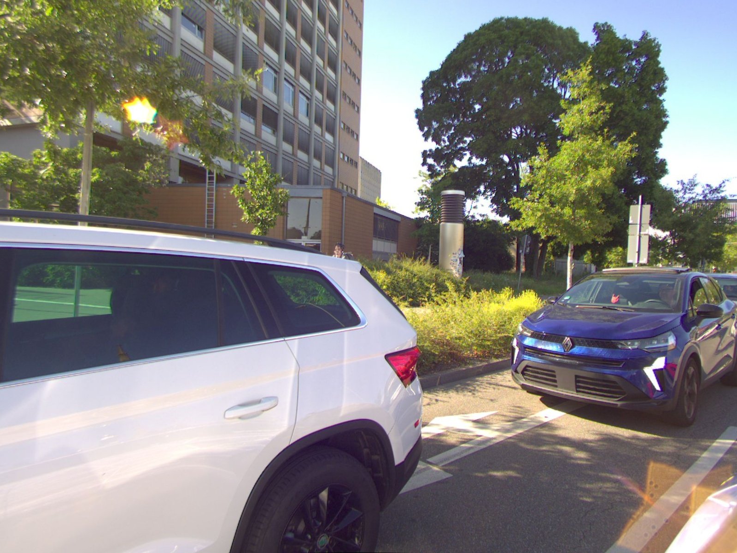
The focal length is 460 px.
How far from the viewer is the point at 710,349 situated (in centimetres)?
525

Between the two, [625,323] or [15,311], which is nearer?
[15,311]

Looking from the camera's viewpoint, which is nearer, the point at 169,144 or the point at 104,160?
the point at 169,144

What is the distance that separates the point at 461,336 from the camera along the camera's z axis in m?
7.47

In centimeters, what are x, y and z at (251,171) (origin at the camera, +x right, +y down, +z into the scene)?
(-433, -375, 1675)

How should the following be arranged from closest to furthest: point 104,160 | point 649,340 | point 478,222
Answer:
point 649,340 → point 104,160 → point 478,222

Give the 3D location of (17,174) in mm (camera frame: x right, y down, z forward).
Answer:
(-15051, -4205, 19146)

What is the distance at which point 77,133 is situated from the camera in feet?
13.3

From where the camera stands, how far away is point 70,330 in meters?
2.59

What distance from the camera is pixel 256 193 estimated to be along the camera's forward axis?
1727 cm

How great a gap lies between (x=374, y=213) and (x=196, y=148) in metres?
24.8

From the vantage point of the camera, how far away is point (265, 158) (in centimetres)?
496

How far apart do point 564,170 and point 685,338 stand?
775 centimetres

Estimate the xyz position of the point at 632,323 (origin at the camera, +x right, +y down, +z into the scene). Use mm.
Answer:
(2628, 453, 4636)

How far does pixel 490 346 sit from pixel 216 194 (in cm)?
1997

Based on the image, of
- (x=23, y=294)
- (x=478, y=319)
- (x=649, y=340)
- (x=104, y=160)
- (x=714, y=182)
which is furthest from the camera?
(x=714, y=182)

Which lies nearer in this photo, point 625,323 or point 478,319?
point 625,323

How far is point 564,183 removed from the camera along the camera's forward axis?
1043cm

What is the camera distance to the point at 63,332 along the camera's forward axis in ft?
8.41

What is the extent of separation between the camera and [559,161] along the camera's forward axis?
1105 centimetres

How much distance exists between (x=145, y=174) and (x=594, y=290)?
63.3ft

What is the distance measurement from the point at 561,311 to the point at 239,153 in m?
4.00

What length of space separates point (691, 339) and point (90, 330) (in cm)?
522
